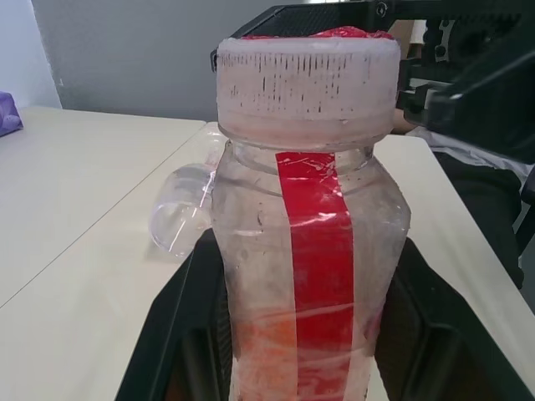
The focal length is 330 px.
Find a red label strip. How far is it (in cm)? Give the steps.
Location: (322, 251)
Endpoints: (293, 276), (352, 270)
Apparent size = √((352 - 293)² + (276 - 270)²) = 59 px
Actual size ≈ 1.1 cm
Depth = focal length × actual size / apparent size = 330 × 1.1 / 59 = 6.2 cm
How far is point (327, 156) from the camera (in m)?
0.061
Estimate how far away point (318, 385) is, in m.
0.072
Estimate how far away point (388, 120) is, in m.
0.063
